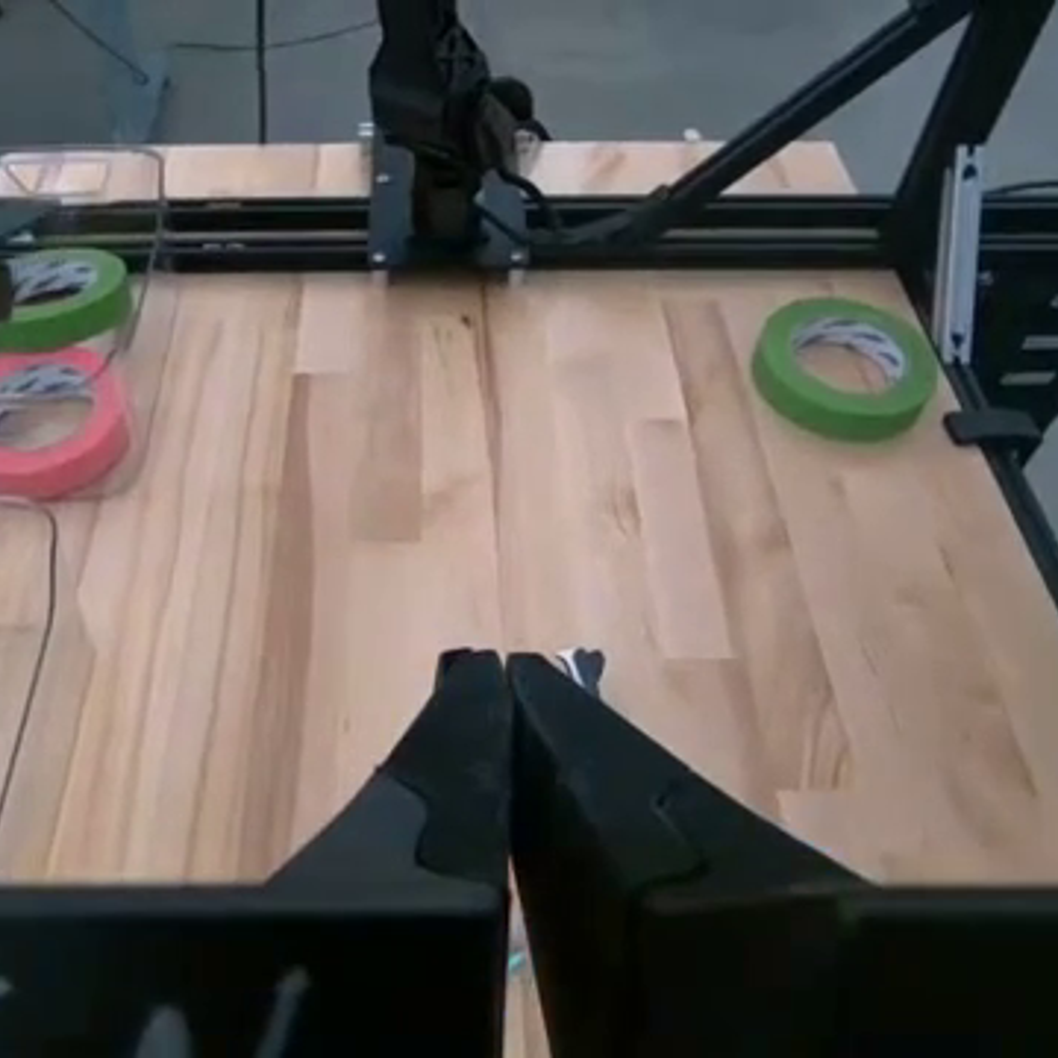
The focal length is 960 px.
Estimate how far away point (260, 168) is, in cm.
83.9
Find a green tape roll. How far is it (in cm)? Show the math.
Location: (821, 321)
Opposite edges: (758, 341), (929, 398)
Apparent size = √((929 - 758)² + (398 - 341)²) = 180 px
Actual size ≈ 11.9 cm
Distance from the camera = focal length × actual size / apparent size = 960 × 11.9 / 180 = 63.5 cm
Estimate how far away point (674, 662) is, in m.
0.55
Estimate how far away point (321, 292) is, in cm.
74.7
